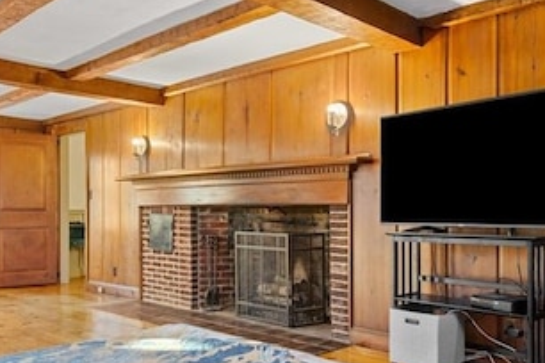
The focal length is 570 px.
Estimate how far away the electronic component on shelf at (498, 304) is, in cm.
320.7
